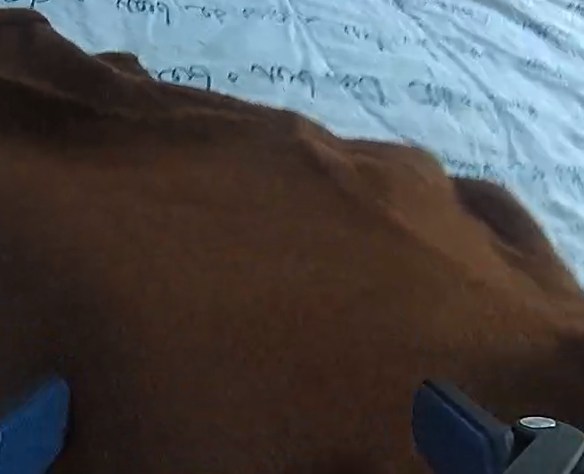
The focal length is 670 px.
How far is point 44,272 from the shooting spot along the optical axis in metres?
0.18

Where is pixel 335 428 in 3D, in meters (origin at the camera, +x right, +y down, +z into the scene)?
(0.012, 0.050, 0.170)

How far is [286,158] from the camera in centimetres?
26.9

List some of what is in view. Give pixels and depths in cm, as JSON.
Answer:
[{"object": "small brown garment", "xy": [238, 277], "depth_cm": 19.8}]

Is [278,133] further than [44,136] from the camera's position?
Yes

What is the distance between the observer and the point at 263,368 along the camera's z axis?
0.18 m

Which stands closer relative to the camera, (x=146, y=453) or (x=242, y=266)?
(x=146, y=453)

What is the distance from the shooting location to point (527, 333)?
0.706ft

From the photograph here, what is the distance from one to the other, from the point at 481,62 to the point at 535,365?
30.0cm

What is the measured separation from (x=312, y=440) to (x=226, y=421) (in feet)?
0.07

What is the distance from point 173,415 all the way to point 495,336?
0.360ft

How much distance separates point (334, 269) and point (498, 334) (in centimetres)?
5.9

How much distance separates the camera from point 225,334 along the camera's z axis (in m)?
0.18

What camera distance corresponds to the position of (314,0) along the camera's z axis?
43.2cm

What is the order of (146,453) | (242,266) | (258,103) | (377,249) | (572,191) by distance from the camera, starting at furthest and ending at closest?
(572,191) > (258,103) > (377,249) > (242,266) > (146,453)

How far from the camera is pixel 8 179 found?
0.707 feet

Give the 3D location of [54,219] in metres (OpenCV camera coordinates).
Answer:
(-0.075, -0.006, 0.201)

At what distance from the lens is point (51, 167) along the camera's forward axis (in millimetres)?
226
